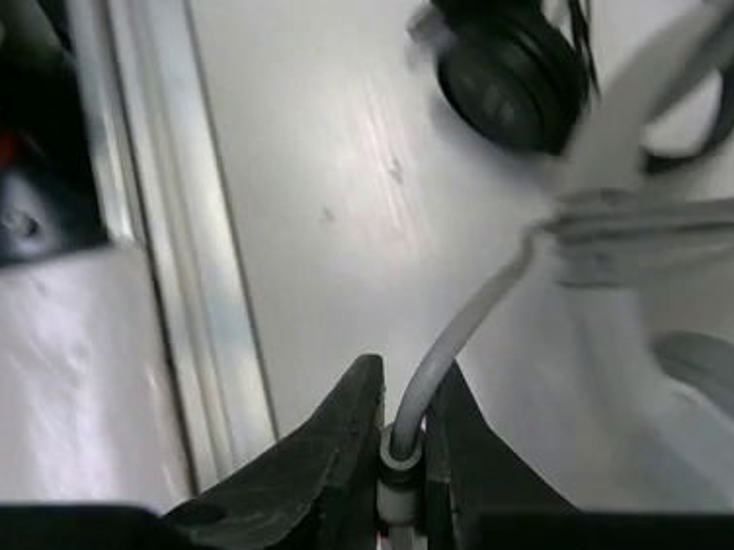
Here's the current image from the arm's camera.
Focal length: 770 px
Which is farther out, point (x=541, y=272) or point (x=266, y=478)?

Point (x=541, y=272).

Find which of point (x=14, y=55) and point (x=693, y=367) lies farther from the camera.

Point (x=14, y=55).

Quick one: depth of point (x=92, y=275)?

36.6 cm.

How far back from the lens is point (x=246, y=348)?

36.6 cm.

Does the gap between the lens and point (x=2, y=217) exceed 20 cm?

Yes.

